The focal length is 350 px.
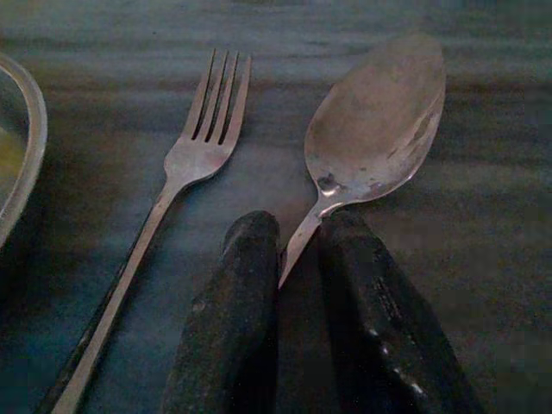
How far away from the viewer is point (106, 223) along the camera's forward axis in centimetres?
11.1

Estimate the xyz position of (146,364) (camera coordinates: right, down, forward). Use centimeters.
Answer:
(-3.2, 4.1, 8.7)

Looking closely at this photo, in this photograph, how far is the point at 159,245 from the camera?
106 mm

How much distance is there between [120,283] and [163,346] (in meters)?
0.02

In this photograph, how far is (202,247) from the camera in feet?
0.34

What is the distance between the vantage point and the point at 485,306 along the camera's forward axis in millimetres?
92

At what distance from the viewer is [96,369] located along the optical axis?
86mm

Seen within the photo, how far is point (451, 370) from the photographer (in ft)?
0.18

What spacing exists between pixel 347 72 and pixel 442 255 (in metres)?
0.08

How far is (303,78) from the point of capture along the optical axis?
13.7cm

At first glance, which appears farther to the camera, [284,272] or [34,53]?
[34,53]

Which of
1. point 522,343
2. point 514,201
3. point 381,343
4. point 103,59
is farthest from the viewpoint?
point 103,59

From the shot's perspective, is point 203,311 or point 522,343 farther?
point 522,343

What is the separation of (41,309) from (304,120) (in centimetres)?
10.1

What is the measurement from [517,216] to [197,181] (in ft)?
0.33

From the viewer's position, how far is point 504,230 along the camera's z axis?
103 mm

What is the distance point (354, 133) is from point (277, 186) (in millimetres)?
31

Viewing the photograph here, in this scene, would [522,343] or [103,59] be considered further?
[103,59]

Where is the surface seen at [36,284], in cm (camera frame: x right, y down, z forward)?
(-6.9, 2.4, 10.1)

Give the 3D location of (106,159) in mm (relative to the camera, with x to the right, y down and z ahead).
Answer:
(-61, -15, 126)

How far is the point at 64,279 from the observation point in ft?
0.33

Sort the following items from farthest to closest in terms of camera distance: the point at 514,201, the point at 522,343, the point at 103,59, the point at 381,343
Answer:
the point at 103,59 → the point at 514,201 → the point at 522,343 → the point at 381,343

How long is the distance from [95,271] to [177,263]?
0.02 metres
